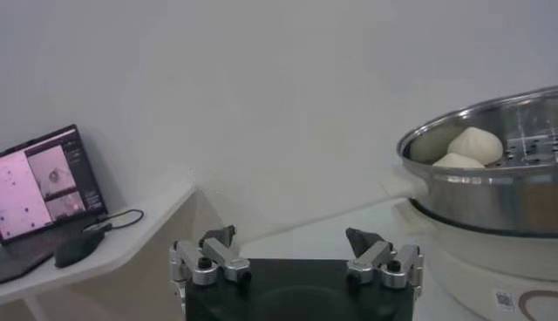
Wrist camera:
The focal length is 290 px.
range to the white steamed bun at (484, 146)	429 mm
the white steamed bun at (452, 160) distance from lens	384 mm
